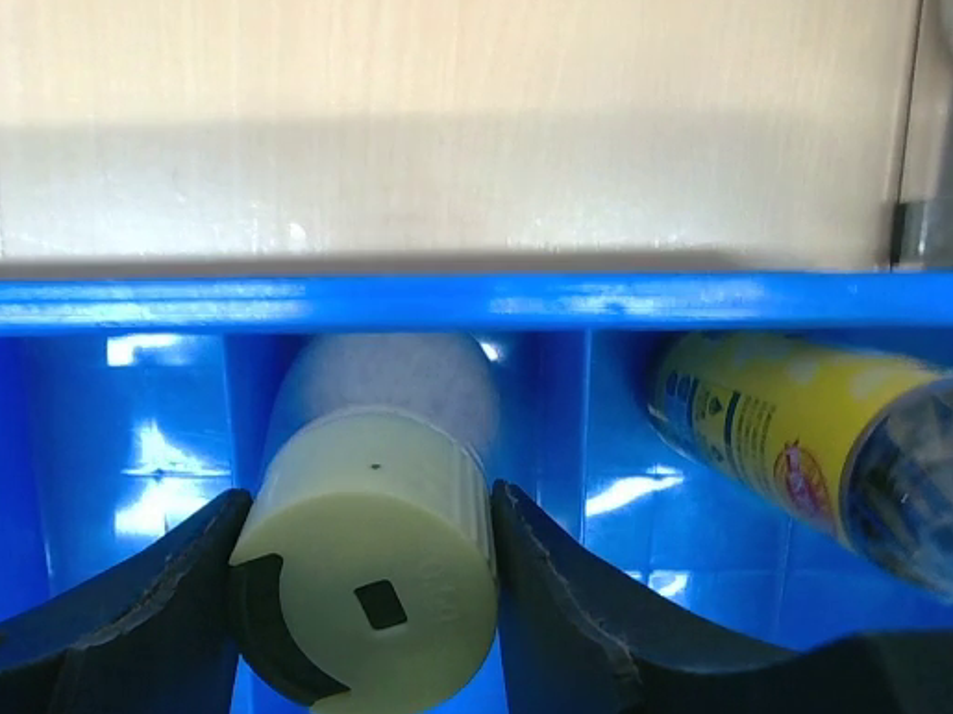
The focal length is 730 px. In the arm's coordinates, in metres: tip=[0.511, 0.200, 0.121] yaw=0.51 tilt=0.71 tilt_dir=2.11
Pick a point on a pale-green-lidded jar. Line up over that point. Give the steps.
Pale-green-lidded jar: pixel (367, 579)
Where the gripper would land: (372, 502)
Gap right in the image ≈ 0.002 m
Gap up in the image ≈ -0.001 m
Image right, in the arm's axes = (cos(yaw), sin(yaw)) = (cos(0.51), sin(0.51)) = (0.873, 0.488)
Image up, in the arm's axes = (-sin(yaw), cos(yaw)) = (-0.488, 0.873)
Move = gap right × image right + gap up × image up = 0.002 × (0.873, 0.488) + (-0.001) × (-0.488, 0.873) = (0.002, 0.000) m
Goal = tip + move = (0.511, 0.200) + (0.002, 0.000) = (0.513, 0.200) m
Length of the move = √(0.002² + 0.000²) = 0.002 m
Lined up before moving (within 0.02 m)? 0.002 < 0.02, so yes
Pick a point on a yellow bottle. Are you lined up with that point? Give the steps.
Yellow bottle: pixel (802, 444)
Where the gripper would land: (372, 502)
Gap right in the image ≈ 0.080 m
Gap up in the image ≈ 0.015 m
Image right, in the arm's axes = (cos(yaw), sin(yaw)) = (cos(0.51), sin(0.51)) = (0.873, 0.488)
Image up, in the arm's axes = (-sin(yaw), cos(yaw)) = (-0.488, 0.873)
Move = gap right × image right + gap up × image up = 0.080 × (0.873, 0.488) + 0.015 × (-0.488, 0.873) = (0.063, 0.052) m
Goal = tip + move = (0.511, 0.200) + (0.063, 0.052) = (0.574, 0.252) m
Length of the move = √(0.063² + 0.052²) = 0.082 m
Lined up (within 0.02 m)? 0.082 ≥ 0.02, so no
